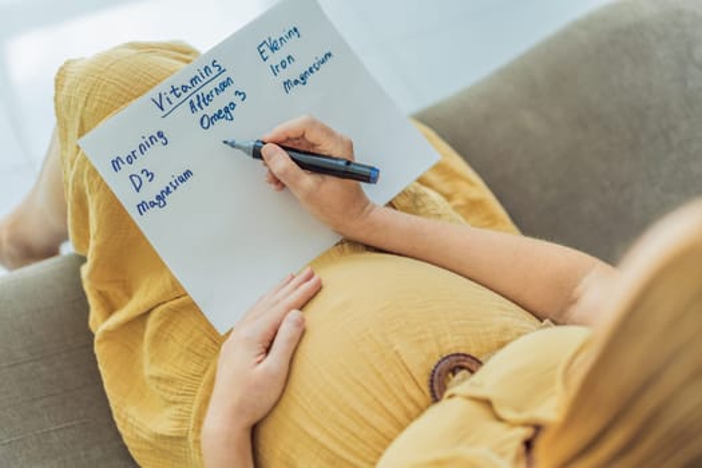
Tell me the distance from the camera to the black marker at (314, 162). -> Approximately 39.7 in.
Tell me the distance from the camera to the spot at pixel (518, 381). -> Approximately 33.6 in.
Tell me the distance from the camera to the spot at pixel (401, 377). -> Approximately 36.4 in.
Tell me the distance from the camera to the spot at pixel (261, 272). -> Approximately 40.9 in.
